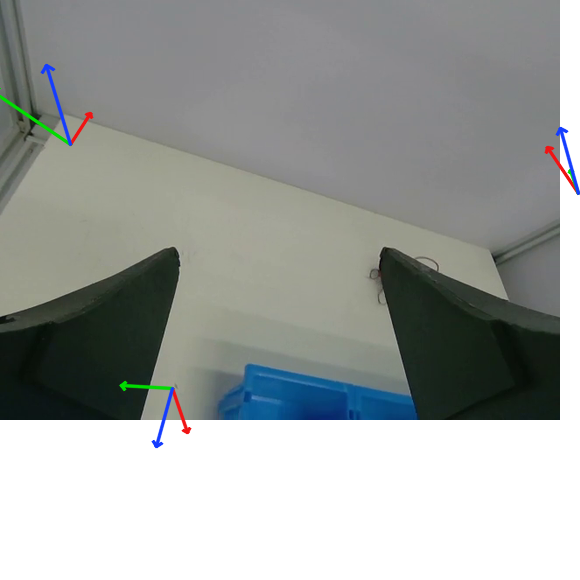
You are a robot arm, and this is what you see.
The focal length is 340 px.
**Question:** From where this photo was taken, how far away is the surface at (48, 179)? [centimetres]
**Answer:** Around 54.4 cm.

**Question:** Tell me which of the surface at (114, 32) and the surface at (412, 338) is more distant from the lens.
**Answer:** Looks like the surface at (114, 32).

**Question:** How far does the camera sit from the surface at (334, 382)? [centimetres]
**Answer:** 44.4 cm from the camera.

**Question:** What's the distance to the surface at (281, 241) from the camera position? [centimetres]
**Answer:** Its depth is about 67.4 cm.

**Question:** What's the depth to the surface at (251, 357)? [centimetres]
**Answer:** The surface at (251, 357) sits about 52.9 cm away.

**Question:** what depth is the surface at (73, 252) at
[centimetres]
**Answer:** The camera is 50.2 cm from the surface at (73, 252).

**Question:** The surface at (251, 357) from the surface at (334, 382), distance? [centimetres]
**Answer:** roughly 14.3 cm

